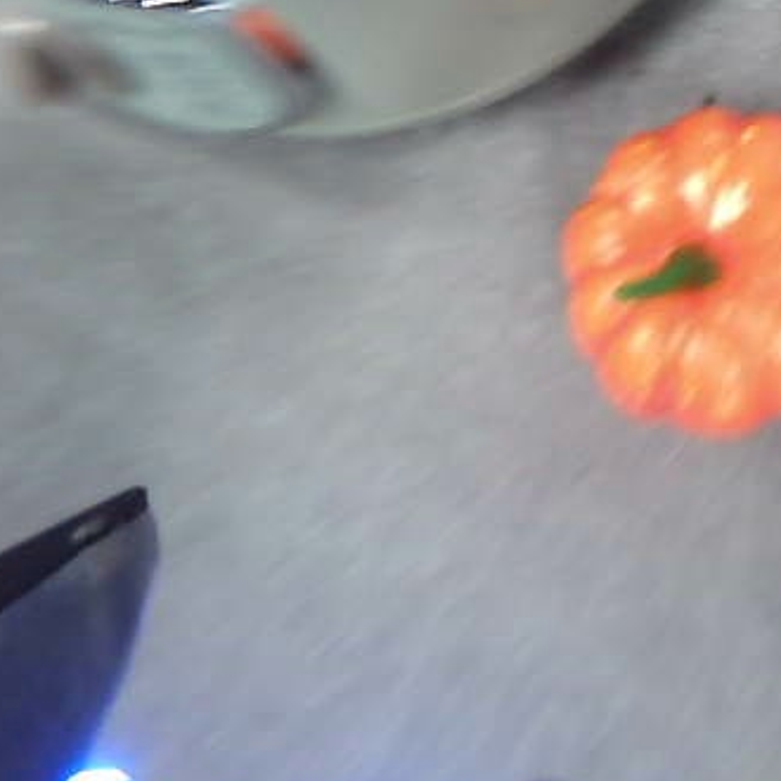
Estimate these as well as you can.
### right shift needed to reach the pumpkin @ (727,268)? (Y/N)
Y

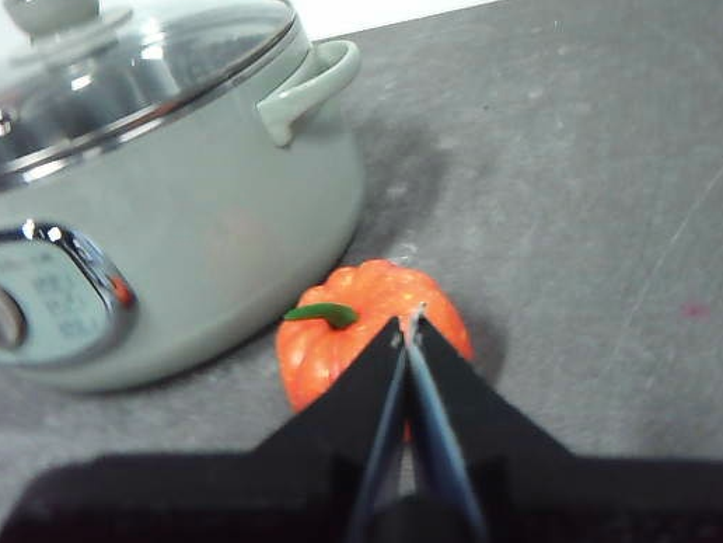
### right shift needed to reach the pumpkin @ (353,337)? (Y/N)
N

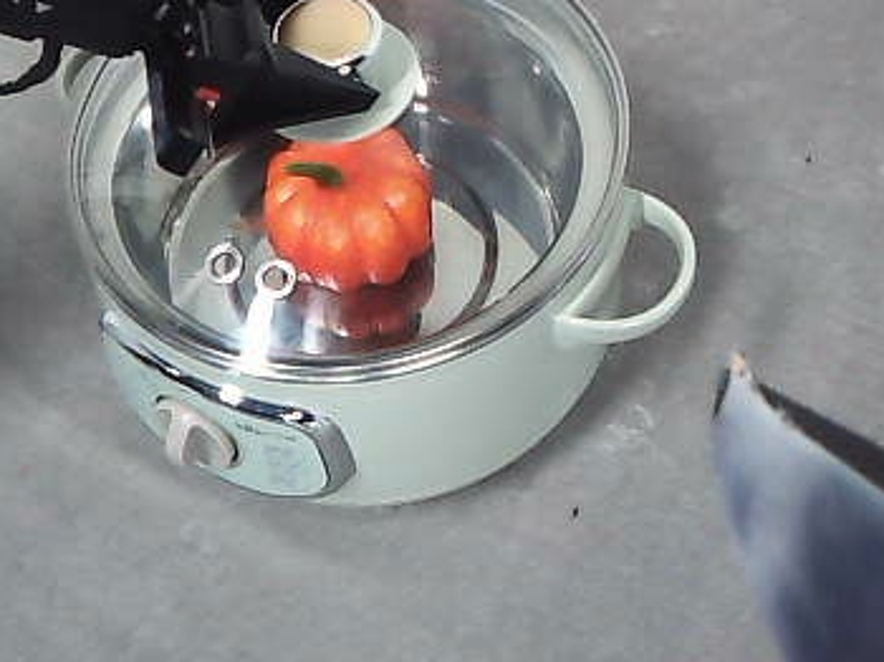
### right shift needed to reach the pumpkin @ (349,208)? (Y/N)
Y

